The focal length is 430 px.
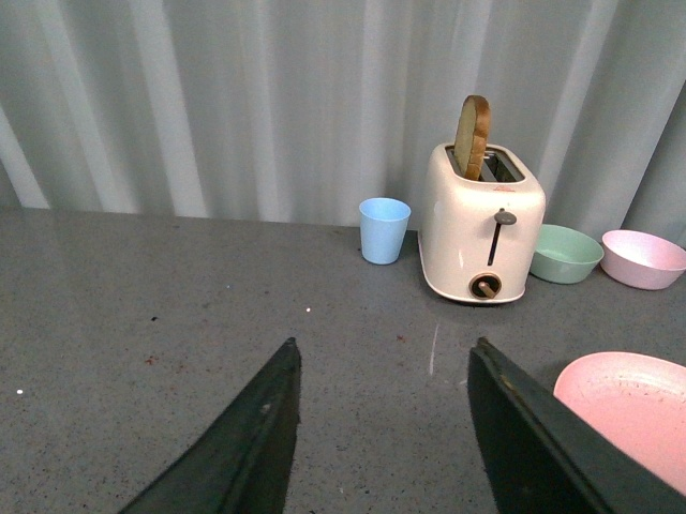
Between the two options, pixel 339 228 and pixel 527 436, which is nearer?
pixel 527 436

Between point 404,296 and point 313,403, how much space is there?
227 millimetres

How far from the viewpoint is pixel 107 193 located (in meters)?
0.763

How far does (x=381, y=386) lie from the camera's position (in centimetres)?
45.7

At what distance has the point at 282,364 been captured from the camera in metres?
0.087

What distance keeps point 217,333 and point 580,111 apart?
64.1 cm

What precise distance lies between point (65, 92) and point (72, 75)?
1.40 inches

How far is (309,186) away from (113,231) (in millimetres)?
348

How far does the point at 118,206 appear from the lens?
2.548 ft

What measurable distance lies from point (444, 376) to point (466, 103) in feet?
1.224

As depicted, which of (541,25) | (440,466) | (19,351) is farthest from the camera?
(541,25)

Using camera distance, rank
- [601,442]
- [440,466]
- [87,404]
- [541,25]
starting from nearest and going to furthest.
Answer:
[601,442] → [440,466] → [87,404] → [541,25]

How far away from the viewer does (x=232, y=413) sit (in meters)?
0.073

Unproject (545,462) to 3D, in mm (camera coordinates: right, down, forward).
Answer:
(33, 32, 69)

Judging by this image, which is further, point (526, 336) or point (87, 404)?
point (526, 336)

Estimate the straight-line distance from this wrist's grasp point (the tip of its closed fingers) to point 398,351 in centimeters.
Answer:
41.5

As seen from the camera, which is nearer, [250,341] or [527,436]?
[527,436]

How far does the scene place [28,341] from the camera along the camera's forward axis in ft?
1.625

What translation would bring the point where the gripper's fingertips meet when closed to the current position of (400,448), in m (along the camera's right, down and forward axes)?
(0.044, 0.149, 0.290)

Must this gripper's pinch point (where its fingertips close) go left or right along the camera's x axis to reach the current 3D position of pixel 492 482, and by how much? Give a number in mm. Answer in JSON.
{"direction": "right", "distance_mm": 22}

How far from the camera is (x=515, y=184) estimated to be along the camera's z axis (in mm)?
531

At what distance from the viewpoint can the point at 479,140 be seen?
21.52 inches

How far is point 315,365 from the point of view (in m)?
0.479

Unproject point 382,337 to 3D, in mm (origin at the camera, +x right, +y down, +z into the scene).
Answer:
(48, 91, 524)

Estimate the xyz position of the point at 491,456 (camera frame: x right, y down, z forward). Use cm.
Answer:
(3.0, 3.9, 8.6)

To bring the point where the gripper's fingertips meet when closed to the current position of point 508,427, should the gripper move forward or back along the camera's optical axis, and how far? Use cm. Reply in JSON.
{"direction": "back", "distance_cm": 2.3}

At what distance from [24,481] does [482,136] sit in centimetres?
59.4
